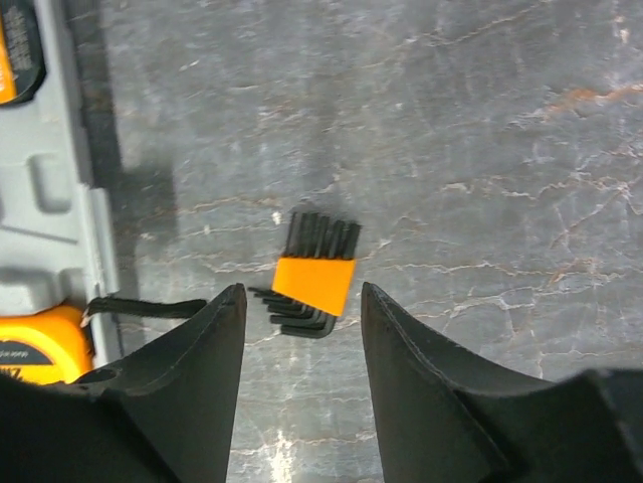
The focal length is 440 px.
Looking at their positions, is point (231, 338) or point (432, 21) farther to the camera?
point (432, 21)

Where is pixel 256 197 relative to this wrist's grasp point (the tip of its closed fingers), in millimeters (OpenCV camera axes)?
(-23, -38, 48)

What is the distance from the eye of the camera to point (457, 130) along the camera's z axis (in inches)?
7.87

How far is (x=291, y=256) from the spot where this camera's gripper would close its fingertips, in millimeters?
57

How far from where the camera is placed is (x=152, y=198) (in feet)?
0.628

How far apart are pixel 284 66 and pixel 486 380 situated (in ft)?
0.507

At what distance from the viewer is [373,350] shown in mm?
123

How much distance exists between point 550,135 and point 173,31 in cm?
17.4

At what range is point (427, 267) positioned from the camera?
0.712 ft

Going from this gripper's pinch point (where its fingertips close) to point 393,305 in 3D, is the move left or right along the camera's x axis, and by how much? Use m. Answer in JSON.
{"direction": "right", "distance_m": 0.026}

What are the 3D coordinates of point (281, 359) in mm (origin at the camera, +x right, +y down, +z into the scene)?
(-21, 61, 222)

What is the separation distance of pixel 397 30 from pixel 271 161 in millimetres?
77

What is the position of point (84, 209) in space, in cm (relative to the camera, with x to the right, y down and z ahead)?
(-8.6, -1.2, 15.5)

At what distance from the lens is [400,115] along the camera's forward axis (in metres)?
0.195

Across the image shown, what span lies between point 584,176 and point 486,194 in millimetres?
50

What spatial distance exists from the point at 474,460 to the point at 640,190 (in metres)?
0.221

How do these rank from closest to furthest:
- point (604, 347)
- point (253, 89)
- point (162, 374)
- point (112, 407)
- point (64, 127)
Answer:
point (112, 407), point (162, 374), point (64, 127), point (253, 89), point (604, 347)

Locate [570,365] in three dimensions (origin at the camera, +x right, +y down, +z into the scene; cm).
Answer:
(13.9, 6.9, 24.5)

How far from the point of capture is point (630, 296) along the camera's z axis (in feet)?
0.776

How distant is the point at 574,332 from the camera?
0.784 ft

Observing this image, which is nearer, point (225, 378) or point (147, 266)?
point (225, 378)

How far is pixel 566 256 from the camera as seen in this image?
8.86 inches

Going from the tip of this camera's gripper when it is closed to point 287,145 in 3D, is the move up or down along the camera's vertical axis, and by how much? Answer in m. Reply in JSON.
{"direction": "up", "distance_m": 0.060}

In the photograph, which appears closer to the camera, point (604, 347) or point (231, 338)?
point (231, 338)

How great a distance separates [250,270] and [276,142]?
0.061 meters

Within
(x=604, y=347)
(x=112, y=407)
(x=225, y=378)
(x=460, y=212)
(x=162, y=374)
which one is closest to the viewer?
(x=112, y=407)

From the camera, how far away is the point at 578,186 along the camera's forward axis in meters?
0.215
